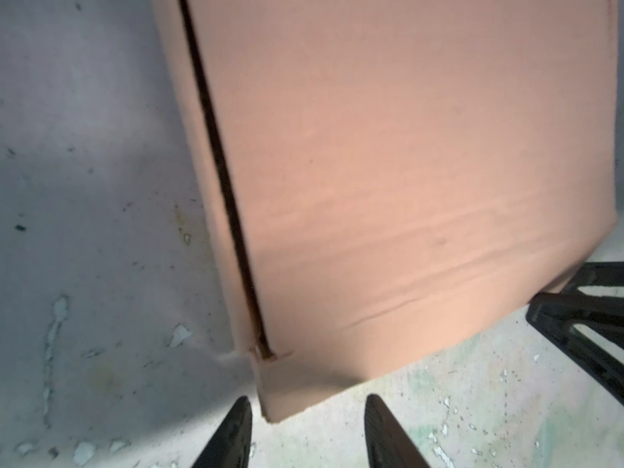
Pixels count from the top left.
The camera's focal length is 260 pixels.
Pixel (x=135, y=57) — depth? Tell me briefly.
=> The range from the camera to pixel (x=135, y=57) is 89 mm.
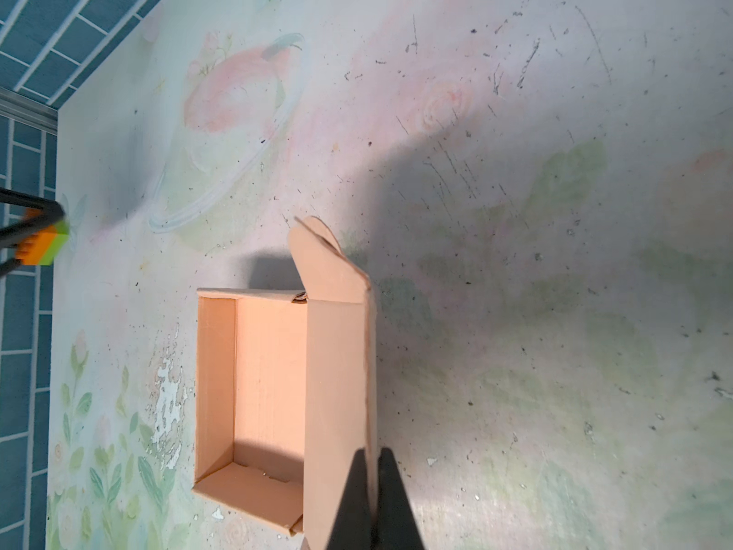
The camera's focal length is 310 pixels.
Pixel (x=209, y=21) — depth? Tell me briefly.
=> The range from the camera to pixel (x=209, y=21) is 372 mm.
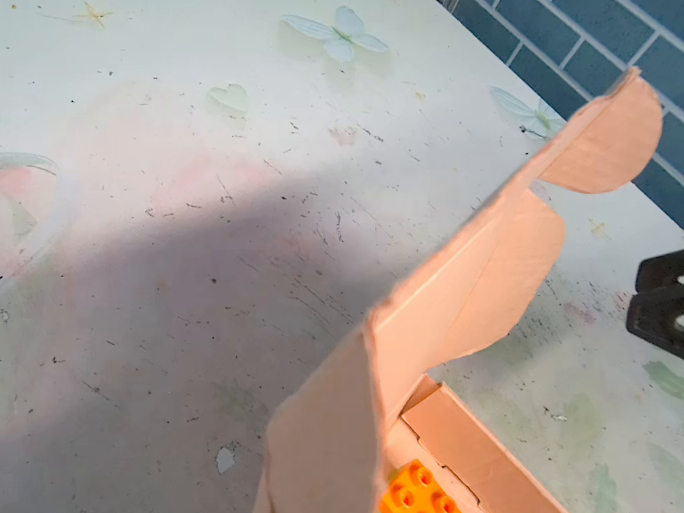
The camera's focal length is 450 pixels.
Pixel (x=462, y=510) — depth? Tell me briefly.
=> The range from the camera to pixel (x=462, y=510) is 240 mm.
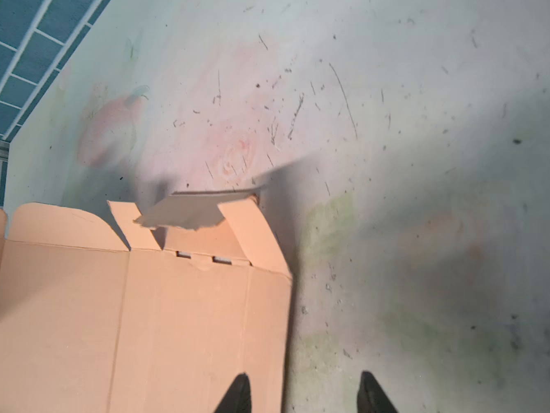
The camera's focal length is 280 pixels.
Pixel (x=321, y=108) — depth? Tell me briefly.
=> The range from the camera to pixel (x=321, y=108) is 172 mm.
